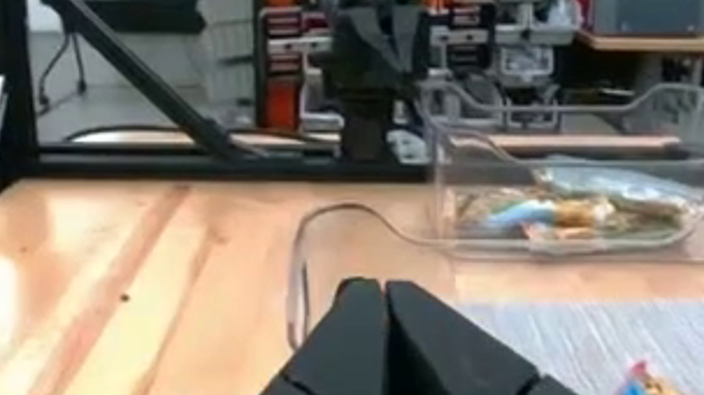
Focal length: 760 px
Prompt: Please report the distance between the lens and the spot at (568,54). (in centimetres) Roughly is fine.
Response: 233

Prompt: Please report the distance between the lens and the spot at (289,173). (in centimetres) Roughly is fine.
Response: 74

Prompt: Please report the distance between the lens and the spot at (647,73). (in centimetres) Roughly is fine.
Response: 238

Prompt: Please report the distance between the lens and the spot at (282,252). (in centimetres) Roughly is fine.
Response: 59

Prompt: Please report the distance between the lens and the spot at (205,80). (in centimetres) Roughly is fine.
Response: 280

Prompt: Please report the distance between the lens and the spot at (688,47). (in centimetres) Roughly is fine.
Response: 211

